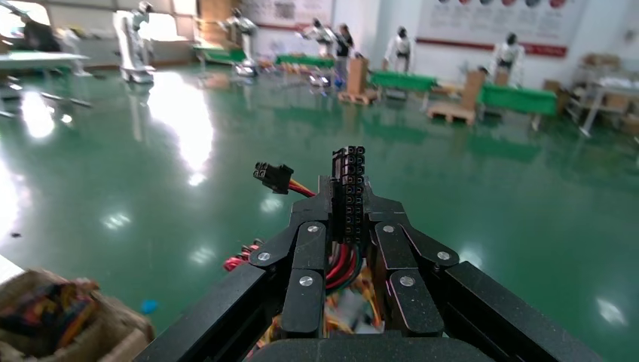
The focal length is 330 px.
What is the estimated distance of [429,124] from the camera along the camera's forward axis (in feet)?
16.99

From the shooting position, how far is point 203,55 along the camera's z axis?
6.83m

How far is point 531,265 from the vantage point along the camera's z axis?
2221 mm

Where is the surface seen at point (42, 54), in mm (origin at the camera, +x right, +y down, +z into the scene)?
(-3542, -1647, 4126)

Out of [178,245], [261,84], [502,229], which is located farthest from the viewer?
[261,84]

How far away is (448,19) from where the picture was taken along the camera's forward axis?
6.15m

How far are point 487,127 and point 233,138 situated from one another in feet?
13.21

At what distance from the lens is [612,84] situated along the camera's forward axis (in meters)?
5.34

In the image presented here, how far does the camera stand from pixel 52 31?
14.844ft

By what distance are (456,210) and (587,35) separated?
5228 mm

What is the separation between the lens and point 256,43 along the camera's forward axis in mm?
6833

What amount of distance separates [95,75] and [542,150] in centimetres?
738.4

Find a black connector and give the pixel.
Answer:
(347, 193)

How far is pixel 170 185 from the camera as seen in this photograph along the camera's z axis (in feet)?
8.85

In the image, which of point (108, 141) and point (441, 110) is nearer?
point (108, 141)

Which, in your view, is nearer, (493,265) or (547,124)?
(493,265)

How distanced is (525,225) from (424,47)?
4.82 metres

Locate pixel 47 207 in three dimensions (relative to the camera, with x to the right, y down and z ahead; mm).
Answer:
(-1910, 155, 2259)
